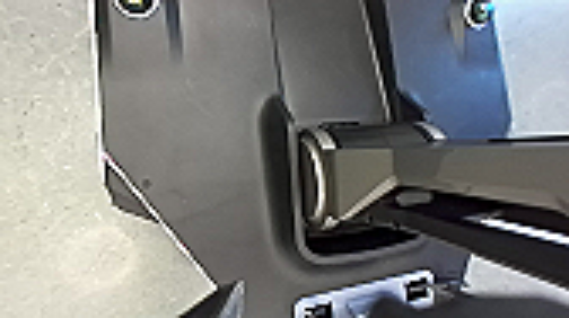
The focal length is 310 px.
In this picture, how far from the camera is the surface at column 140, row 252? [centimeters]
The camera is 66.9 cm from the surface at column 140, row 252.

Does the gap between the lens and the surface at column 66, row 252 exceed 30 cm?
yes

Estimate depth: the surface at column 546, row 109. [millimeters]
I'd say 1025 mm.

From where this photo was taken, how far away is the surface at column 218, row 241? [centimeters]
It's roughly 38.0 cm from the lens.

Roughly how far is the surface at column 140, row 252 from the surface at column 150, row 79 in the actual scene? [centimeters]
Best guess: 44.2 cm.

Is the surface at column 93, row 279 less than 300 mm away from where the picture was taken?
no

